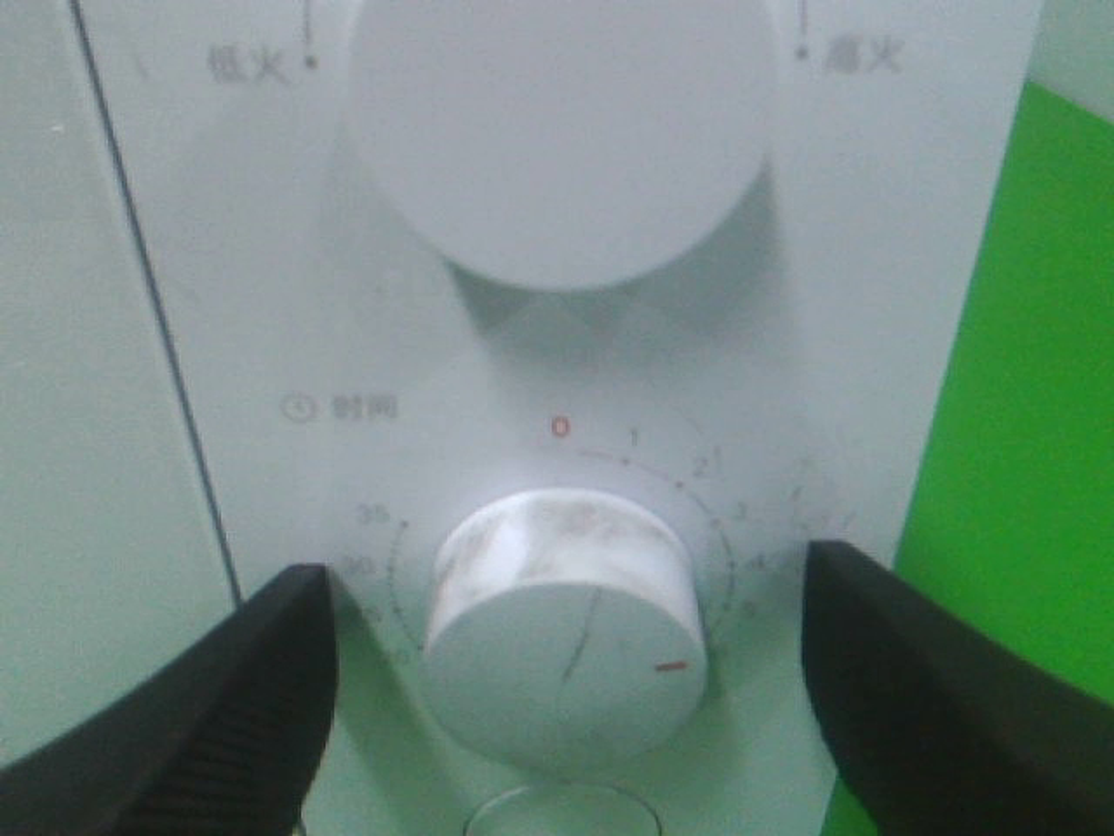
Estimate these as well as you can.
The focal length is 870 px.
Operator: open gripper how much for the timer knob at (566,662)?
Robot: 1.3 inches
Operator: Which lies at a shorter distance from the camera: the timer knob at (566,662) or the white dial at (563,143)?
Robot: the white dial
